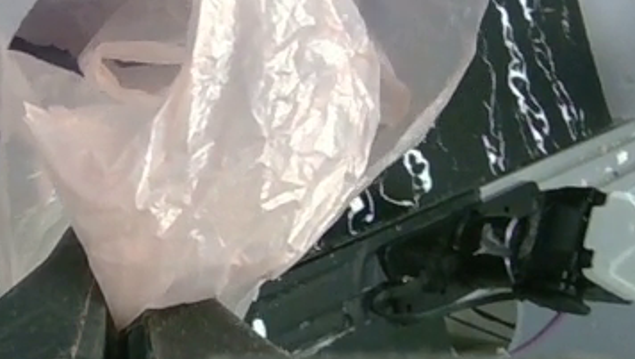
point <575, 281> depth estimate (meters) = 0.611
point <364, 217> to point <175, 140> depth separation (meters) = 0.578
point <181, 174> distance to camera (meters) = 0.094
point <234, 283> to point <113, 213> straight line (meters) = 0.018
